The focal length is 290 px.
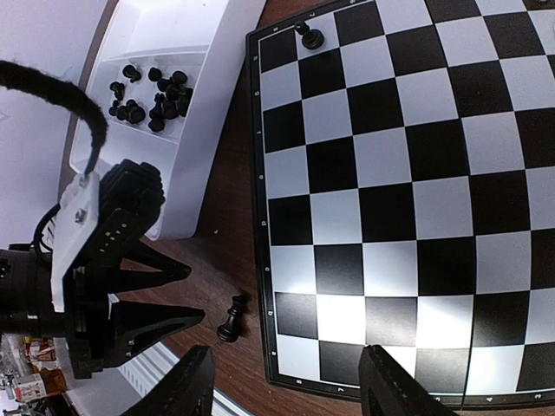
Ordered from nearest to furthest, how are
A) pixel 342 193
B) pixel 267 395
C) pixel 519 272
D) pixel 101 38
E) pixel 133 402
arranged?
pixel 519 272
pixel 342 193
pixel 267 395
pixel 133 402
pixel 101 38

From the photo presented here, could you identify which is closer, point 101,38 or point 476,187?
point 476,187

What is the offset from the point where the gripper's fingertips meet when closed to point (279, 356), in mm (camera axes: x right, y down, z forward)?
(-3, 53, 99)

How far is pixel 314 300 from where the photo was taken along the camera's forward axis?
7.04 inches

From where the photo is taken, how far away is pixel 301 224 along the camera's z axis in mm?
185

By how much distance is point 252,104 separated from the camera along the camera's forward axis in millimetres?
208

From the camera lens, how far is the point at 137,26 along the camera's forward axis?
0.350 meters

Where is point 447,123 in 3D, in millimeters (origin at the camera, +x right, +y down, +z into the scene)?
(90, -44, 138)

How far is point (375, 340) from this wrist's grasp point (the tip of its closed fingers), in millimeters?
88

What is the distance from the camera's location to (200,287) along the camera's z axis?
257mm

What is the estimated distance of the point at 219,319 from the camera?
244 mm

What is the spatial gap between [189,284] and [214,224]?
69 millimetres

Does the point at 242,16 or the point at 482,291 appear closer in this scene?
the point at 482,291

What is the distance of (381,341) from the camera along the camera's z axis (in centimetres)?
15.4

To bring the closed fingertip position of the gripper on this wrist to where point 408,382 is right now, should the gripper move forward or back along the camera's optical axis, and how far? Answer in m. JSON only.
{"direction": "back", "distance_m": 0.027}

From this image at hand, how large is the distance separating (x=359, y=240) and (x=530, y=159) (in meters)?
0.108

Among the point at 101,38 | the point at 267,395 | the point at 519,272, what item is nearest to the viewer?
the point at 519,272

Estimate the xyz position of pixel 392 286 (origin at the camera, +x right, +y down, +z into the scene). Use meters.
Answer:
(0.062, 0.045, 0.153)

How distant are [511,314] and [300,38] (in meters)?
0.220

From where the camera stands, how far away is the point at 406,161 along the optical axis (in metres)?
0.151

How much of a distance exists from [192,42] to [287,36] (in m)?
0.136

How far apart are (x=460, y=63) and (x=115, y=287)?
10.96 inches

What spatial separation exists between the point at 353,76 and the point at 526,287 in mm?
158

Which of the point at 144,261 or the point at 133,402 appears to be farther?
the point at 133,402

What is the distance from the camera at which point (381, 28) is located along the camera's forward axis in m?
0.156

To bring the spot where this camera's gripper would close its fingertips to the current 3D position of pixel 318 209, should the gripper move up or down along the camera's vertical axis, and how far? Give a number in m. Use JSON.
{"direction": "up", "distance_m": 0.052}

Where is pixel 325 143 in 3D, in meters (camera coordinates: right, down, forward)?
(0.027, -0.038, 0.177)
